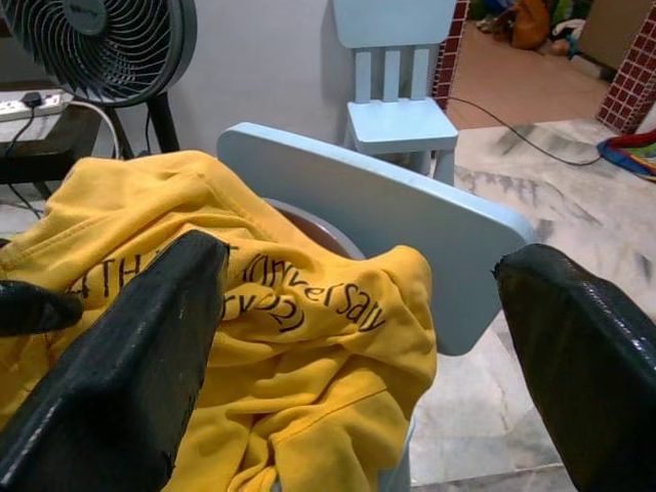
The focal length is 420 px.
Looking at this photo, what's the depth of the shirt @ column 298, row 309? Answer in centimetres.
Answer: 28.9
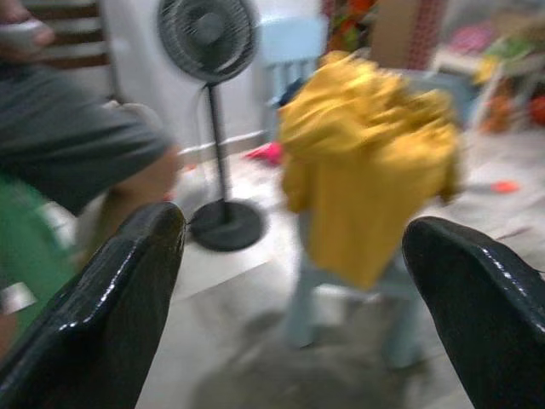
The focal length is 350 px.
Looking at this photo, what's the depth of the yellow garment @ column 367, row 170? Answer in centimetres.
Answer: 54.6
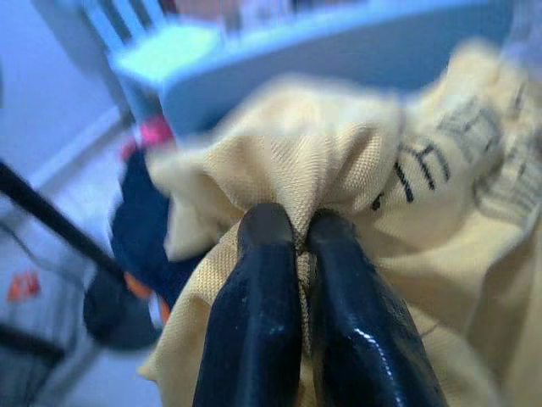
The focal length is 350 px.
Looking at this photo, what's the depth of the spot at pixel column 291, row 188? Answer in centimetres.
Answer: 8.8
